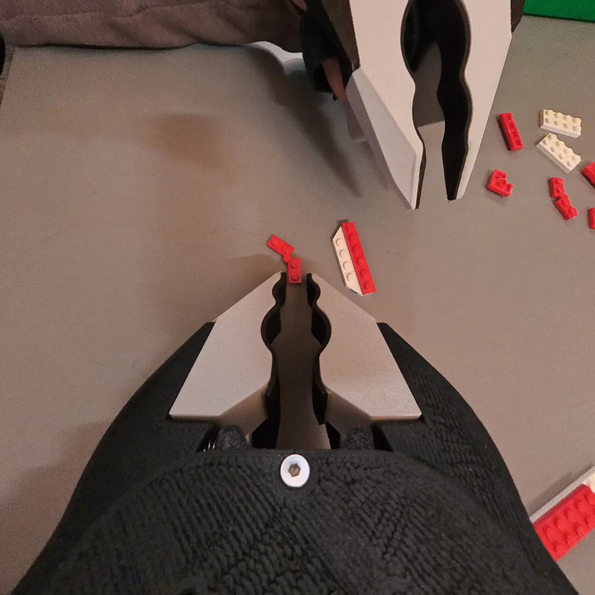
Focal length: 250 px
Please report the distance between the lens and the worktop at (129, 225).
15.3 cm.
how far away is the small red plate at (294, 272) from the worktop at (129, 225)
10.6 cm.
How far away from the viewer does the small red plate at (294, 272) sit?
15.1 cm.
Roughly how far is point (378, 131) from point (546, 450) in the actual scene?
20.1 cm.
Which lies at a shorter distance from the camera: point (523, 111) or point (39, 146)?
Point (39, 146).
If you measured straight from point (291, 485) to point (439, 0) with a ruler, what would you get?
18.1 cm.
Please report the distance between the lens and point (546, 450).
14.7 cm.
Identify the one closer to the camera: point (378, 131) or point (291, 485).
Point (291, 485).
